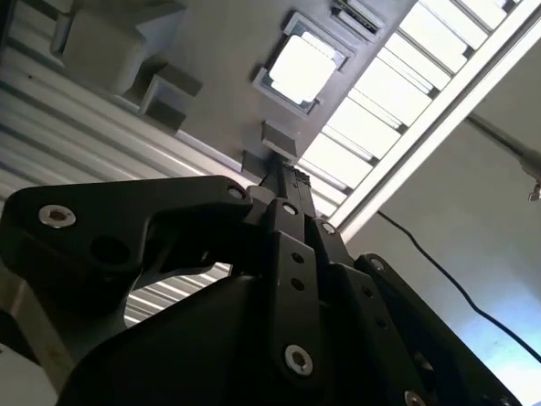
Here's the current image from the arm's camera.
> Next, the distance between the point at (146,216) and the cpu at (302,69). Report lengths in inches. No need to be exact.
The direct distance between the point at (146,216) and the cpu at (302,69) works out to 9 inches.
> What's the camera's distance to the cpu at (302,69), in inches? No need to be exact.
The cpu at (302,69) is at a depth of 11 inches.
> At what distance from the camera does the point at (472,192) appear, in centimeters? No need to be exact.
In this image, the depth of the point at (472,192) is roughly 133 centimeters.
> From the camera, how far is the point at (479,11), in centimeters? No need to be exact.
Measured from the camera, the point at (479,11) is 28 centimeters away.
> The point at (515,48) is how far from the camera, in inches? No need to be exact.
The camera sees the point at (515,48) at a depth of 11 inches.
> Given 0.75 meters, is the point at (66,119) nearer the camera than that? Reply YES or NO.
YES.
